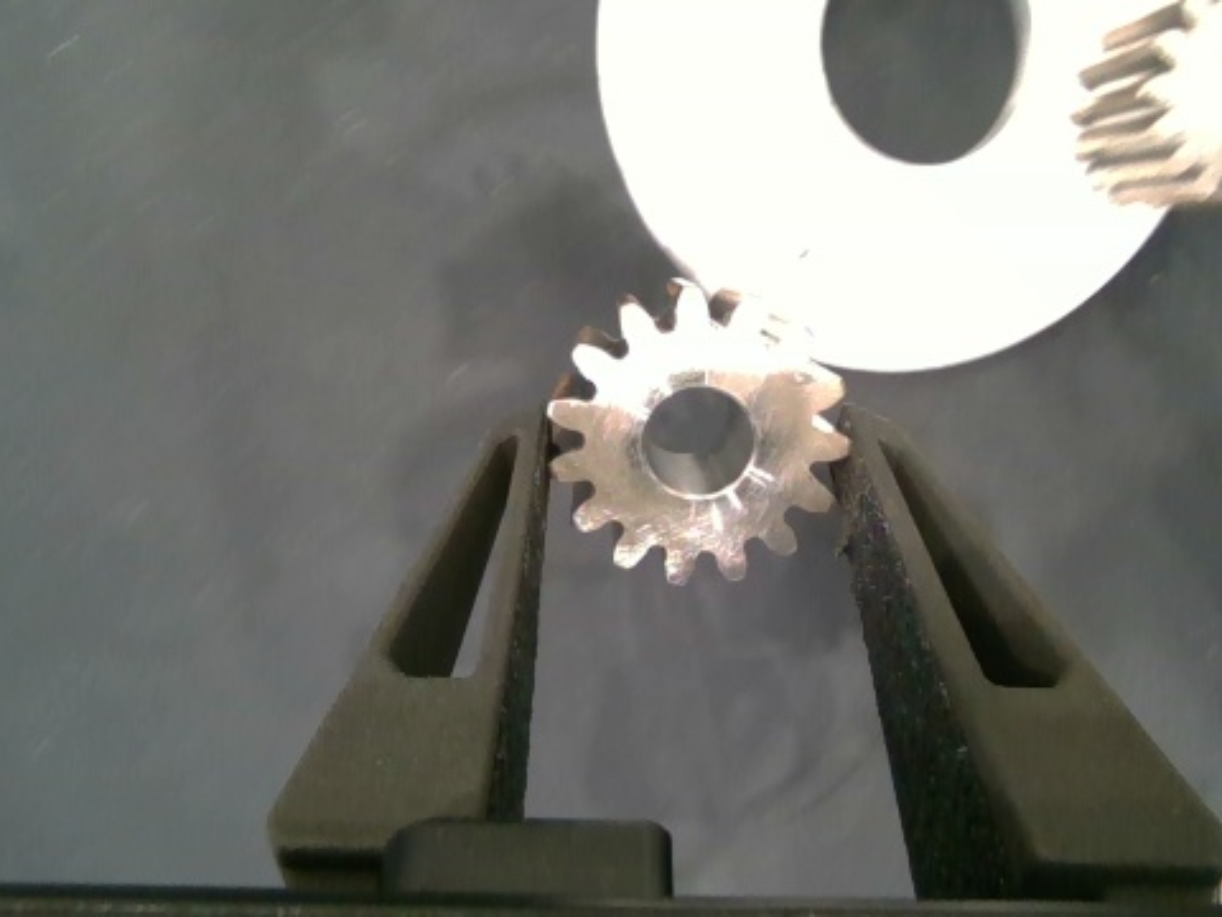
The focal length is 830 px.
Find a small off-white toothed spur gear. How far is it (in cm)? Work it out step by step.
Pixel: (698, 497)
Edge pixels: (578, 342), (785, 519)
Size in pixels = sqrt((785 - 578)**2 + (519 - 342)**2) = 272 px
True size ~ 3.8 cm
Distance = focal length * true size / size in pixels = 830 * 3.8 / 272 = 11.6 cm
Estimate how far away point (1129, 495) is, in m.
0.217
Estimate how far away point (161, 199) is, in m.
0.176
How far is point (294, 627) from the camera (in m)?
0.201
